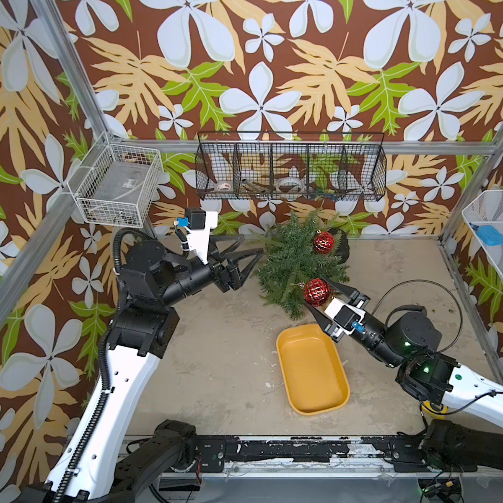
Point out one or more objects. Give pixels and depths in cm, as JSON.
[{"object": "red faceted ball ornament", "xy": [323, 242], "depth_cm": 72.5}, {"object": "yellow plastic tray", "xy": [303, 351], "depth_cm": 91.6}, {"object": "black tree pot", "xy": [343, 250], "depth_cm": 111.0}, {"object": "white tape roll", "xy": [287, 183], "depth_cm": 100.5}]
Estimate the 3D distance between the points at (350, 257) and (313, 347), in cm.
38.2
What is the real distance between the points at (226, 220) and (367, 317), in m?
0.797
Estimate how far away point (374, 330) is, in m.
0.549
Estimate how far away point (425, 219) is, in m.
1.195
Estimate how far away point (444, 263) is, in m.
1.162
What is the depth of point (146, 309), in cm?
49.8
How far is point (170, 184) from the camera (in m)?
1.074
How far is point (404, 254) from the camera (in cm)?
119.2
